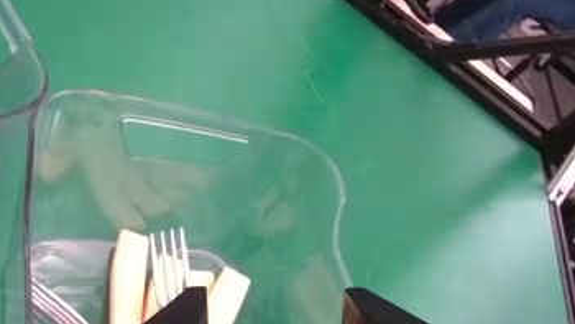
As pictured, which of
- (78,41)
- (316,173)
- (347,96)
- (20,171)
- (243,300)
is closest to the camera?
(20,171)

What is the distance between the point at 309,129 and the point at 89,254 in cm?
28.2

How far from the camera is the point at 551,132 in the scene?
848mm

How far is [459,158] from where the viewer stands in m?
0.671

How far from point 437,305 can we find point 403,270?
41 mm

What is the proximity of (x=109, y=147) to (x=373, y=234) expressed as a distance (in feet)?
0.791

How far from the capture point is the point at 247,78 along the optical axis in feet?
1.701

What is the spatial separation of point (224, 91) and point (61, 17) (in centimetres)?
14.8

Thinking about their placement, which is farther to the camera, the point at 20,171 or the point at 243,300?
the point at 243,300

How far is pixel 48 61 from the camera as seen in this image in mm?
380

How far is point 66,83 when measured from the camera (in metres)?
0.378

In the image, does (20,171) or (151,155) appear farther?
(151,155)

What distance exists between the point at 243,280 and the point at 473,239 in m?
0.319

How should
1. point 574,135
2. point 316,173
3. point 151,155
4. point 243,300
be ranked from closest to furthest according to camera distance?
point 243,300 → point 151,155 → point 316,173 → point 574,135

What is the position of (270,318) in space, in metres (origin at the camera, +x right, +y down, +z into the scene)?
(-0.012, 0.102, 0.340)

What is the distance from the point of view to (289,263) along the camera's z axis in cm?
37.4

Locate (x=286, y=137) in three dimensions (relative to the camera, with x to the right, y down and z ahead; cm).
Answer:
(-0.2, -2.1, 47.7)

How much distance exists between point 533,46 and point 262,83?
44.5 centimetres

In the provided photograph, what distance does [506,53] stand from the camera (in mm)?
800

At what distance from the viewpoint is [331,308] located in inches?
14.55

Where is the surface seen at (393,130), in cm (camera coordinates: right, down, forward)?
(11.6, -3.3, 62.3)

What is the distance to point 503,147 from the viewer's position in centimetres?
77.9

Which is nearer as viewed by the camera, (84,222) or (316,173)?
(84,222)
